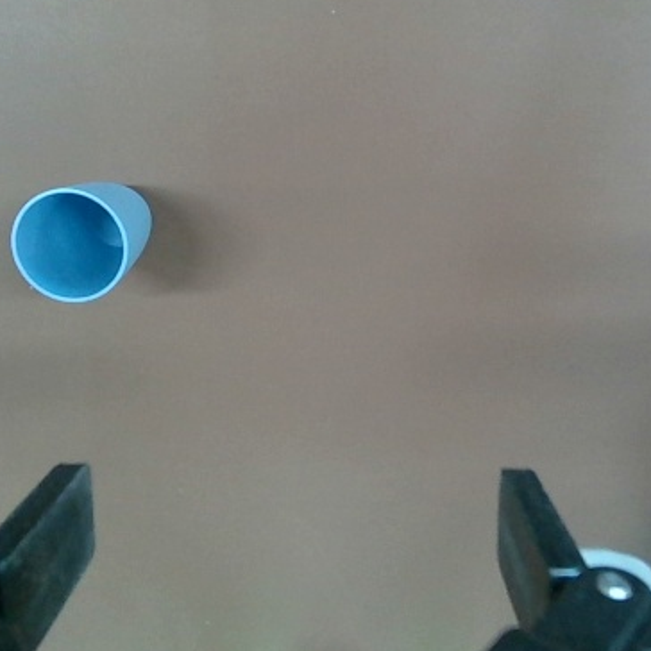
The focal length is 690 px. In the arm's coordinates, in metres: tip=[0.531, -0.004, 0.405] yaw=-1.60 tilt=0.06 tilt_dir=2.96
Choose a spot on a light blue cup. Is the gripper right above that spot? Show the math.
Light blue cup: at (79, 235)
Spot straight below the gripper: (333, 221)
Error right in the picture ≈ -0.197 m
Error up in the picture ≈ -0.003 m
Picture right, in the arm's axes = (cos(yaw), sin(yaw)) = (cos(-1.60), sin(-1.60)) = (-0.029, -1.000)
Picture up, in the arm's axes = (-sin(yaw), cos(yaw)) = (1.000, -0.029)
Move = error right · picture right + error up · picture up = -0.197 · (-0.029, -1.000) + (-0.003) · (1.000, -0.029) = (0.003, 0.197) m
Target = tip + move = (0.531, -0.004) + (0.003, 0.197) = (0.534, 0.193) m
Length of the move = √(0.003² + 0.197²) = 0.197 m
Lined up (within 0.02 m)? 0.197 ≥ 0.02, so no
